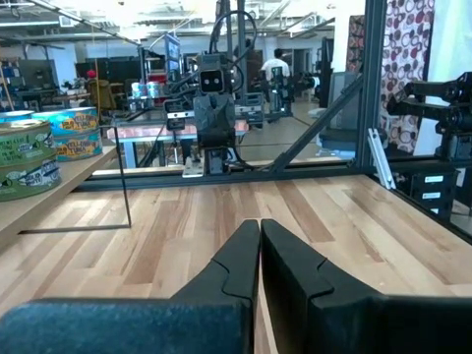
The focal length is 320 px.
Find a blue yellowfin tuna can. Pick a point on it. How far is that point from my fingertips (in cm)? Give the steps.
Where the fingertips would meet: at (262, 235), depth ≈ 11.0 cm
Blue yellowfin tuna can: at (75, 121), depth ≈ 42.2 cm
Forward = object depth - fingertip depth = 42.2 - 11.0 = 31.2 cm
Right of the fingertips ≈ -22.0 cm
Down from the fingertips ≈ -9.7 cm
Total distance = √(forward² + right² + down²) = √(31.2² + (-22.0)² + (-9.7)²) = 39.4 cm
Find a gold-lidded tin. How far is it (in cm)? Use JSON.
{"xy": [11, 143], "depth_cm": 28.4}
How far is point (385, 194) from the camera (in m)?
0.65
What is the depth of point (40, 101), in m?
4.16
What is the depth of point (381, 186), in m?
0.70
